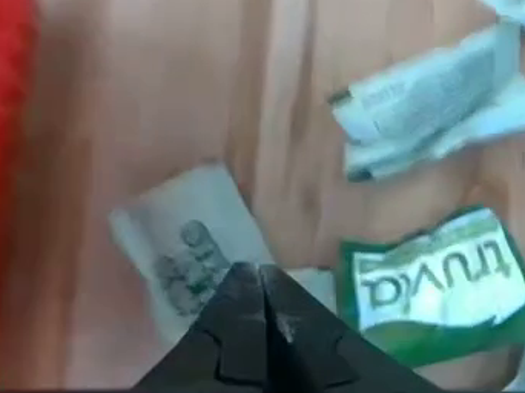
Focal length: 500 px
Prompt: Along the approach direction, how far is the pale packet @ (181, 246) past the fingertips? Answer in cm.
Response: 2.4 centimetres forward.

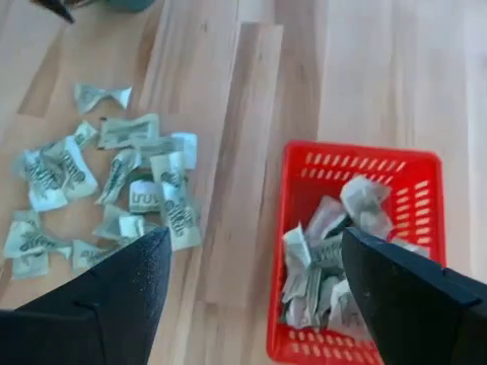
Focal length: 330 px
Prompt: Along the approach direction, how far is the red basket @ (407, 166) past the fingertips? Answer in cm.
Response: 14.5 centimetres forward.

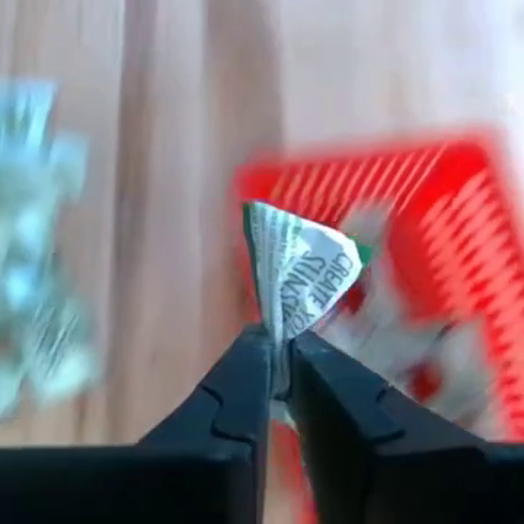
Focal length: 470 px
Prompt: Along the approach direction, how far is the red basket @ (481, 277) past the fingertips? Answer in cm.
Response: 9.3 centimetres forward.

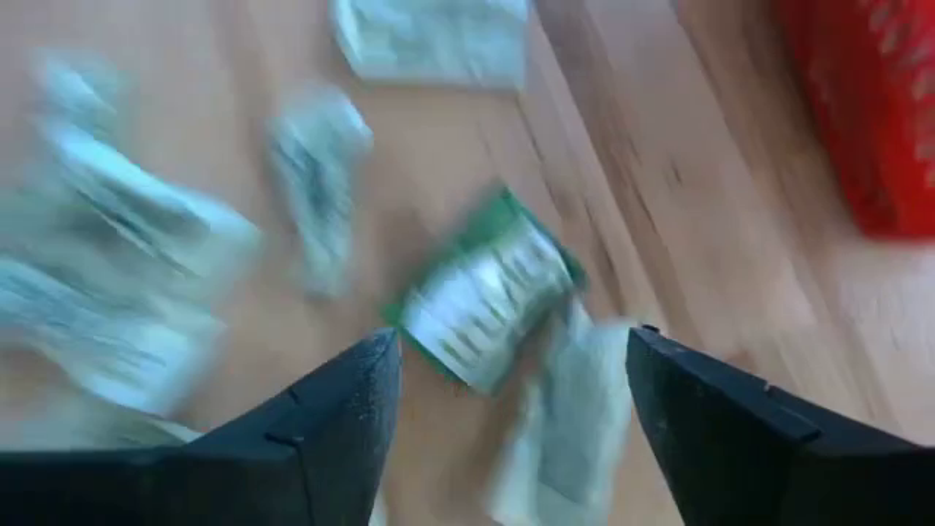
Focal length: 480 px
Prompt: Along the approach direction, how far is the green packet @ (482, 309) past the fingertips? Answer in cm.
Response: 1.8 centimetres forward.

